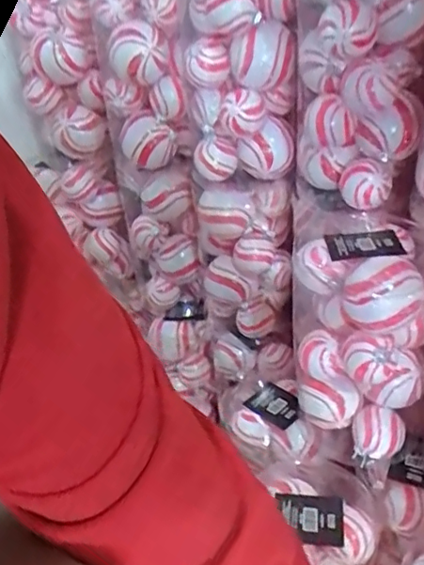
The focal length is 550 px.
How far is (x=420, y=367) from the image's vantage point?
1.720 feet

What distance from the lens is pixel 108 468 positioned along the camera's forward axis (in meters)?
0.23

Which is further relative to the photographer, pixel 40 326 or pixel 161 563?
pixel 161 563

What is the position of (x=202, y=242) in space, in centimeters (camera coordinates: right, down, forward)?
(-1.2, -5.2, 71.2)

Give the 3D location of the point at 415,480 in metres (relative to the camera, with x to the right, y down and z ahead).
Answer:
(0.196, 0.191, 0.528)

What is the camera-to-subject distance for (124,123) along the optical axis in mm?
686

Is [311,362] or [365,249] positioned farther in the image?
[311,362]

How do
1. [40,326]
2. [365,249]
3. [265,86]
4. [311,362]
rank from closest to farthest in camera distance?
[40,326] → [365,249] → [311,362] → [265,86]

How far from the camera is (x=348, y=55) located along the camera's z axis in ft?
1.59

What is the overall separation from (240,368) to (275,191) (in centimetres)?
24.0

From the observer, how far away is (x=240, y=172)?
65.5 centimetres

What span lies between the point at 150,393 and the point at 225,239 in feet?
1.53

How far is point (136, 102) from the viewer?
2.200ft

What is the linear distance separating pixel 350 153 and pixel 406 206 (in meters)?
0.08

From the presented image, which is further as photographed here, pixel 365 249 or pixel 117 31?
pixel 117 31

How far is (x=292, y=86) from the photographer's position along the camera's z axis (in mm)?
585

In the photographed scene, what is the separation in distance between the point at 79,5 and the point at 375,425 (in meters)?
0.60

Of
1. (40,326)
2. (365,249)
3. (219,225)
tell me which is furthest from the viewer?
(219,225)

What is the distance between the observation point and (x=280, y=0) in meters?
0.56

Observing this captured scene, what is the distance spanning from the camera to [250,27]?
532mm

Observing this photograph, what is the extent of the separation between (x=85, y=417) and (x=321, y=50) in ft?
1.34

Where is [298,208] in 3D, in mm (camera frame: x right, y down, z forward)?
(95, -82, 607)

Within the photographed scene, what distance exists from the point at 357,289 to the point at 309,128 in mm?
189
